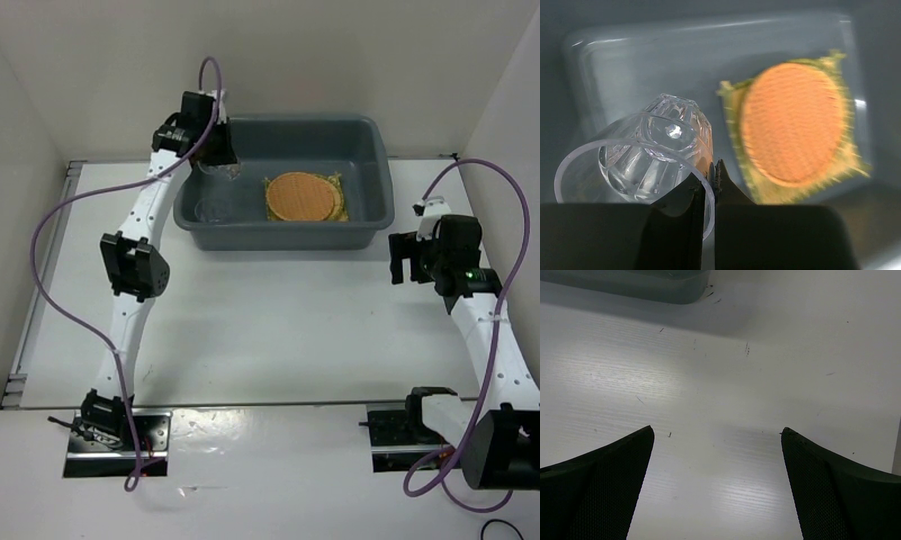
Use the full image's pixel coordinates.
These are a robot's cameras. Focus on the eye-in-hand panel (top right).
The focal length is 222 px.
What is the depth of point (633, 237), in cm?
3.1
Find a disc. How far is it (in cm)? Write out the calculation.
Location: (791, 123)
Edge pixels: (772, 181), (809, 65)
Size in the image = sqrt((809 - 772)**2 + (181 - 65)**2) = 122 px
Actual size ~ 18.5 cm
Distance = focal length * actual size / size in the image = 222 * 18.5 / 122 = 33.7 cm
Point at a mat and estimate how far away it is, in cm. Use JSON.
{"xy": [734, 96], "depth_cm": 30.6}
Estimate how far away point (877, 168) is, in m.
0.404
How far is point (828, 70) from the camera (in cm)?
35.4
